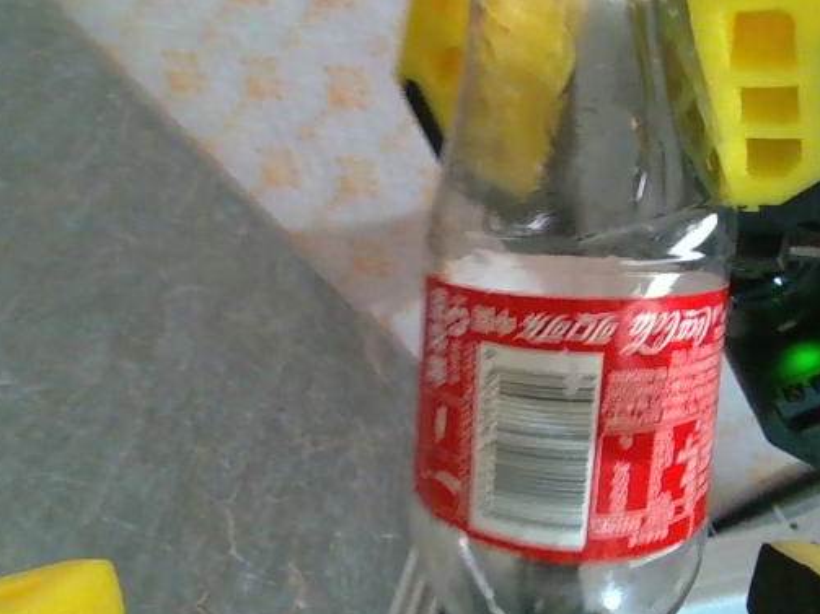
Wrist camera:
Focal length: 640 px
What's the distance from the claw tips to the orange-red label located at (568,409)? Reply in plain English. 3.3 centimetres from the fingertips.
